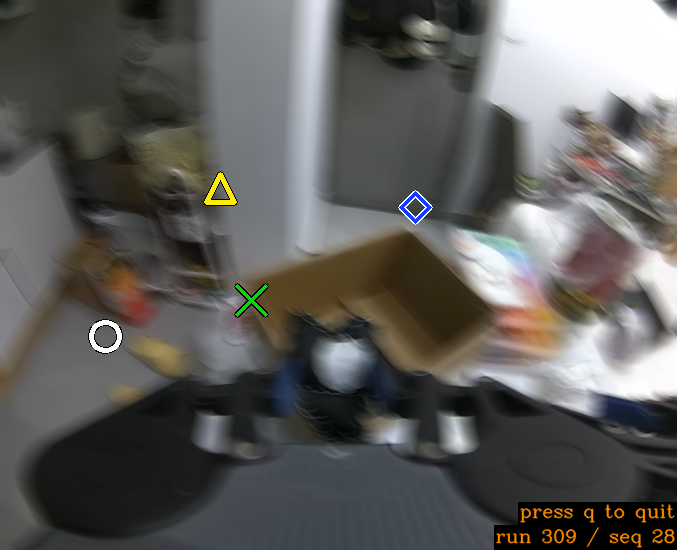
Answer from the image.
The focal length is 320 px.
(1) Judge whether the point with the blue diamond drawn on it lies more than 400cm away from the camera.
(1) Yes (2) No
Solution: (2) No
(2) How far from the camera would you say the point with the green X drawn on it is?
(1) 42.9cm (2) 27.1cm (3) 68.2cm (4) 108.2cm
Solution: (2) 27.1cm
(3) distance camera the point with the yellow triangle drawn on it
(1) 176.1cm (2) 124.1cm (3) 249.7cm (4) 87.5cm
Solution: (4) 87.5cm
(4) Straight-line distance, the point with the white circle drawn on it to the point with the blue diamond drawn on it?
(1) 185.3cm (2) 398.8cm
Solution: (1) 185.3cm
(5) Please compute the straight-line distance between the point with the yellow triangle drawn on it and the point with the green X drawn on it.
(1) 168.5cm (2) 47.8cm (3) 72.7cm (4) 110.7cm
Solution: (3) 72.7cm
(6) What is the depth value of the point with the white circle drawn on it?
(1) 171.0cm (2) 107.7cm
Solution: (2) 107.7cm
